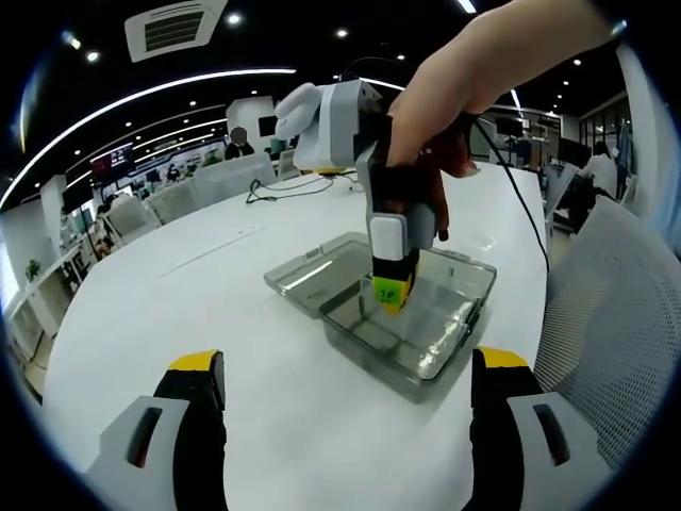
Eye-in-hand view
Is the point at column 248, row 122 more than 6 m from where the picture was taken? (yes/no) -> No.
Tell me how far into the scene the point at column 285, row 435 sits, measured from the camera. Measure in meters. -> The depth is 0.125 m.
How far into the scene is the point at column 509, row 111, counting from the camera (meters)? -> Estimated at 3.314 m.
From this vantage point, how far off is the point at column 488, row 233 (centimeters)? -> That's 37.9 cm.
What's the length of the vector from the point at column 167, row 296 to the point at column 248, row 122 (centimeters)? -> roughly 539.9 cm
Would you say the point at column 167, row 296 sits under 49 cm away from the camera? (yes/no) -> Yes.
